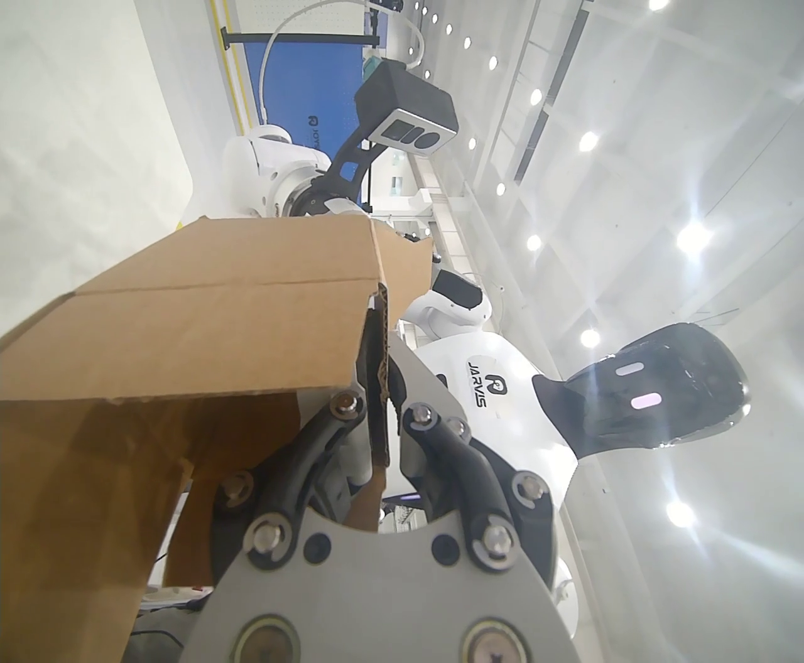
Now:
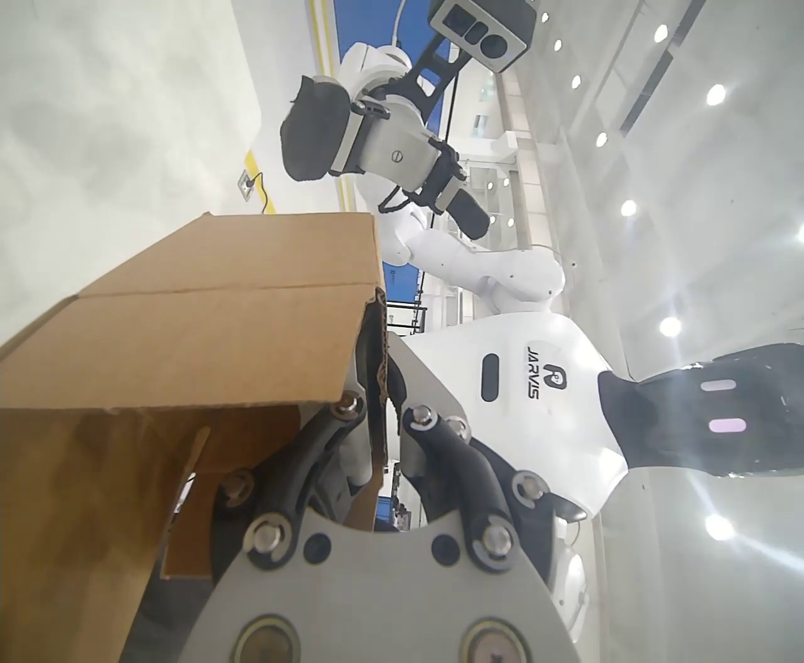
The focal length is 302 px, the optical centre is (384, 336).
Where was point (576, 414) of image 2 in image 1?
[521, 414]
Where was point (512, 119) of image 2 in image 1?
[423, 178]
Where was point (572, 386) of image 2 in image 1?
[512, 390]
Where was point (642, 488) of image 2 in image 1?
[603, 492]
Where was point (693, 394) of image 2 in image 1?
[612, 380]
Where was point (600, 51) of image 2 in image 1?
[488, 117]
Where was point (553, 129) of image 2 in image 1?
[459, 184]
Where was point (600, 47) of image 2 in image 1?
[487, 114]
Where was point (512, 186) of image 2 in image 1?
[433, 234]
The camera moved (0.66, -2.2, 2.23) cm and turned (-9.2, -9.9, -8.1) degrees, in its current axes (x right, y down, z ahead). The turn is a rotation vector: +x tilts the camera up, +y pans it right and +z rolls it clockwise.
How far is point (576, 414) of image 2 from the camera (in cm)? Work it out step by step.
In image 1: (521, 414)
Lens distortion: small
Corrected for the turn = (521, 414) rotated by (9.2, 9.9, 8.1) degrees = (573, 392)
Parallax in y = 392 - 414 = -22 px
Pixels from centre = 392 - 336 = 56 px
Depth = (focal length × move down - pixels from centre × move ahead) / parallax = (302 × (-2.2) - 56 × 2.23) / (-22) = (-664.4 - 124.88) / (-22) = -789.28 / (-22) = 35.9 cm
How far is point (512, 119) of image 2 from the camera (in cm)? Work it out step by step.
In image 1: (423, 178)
Lens distortion: too large to triangulate
Depth ≈ 560.1 cm
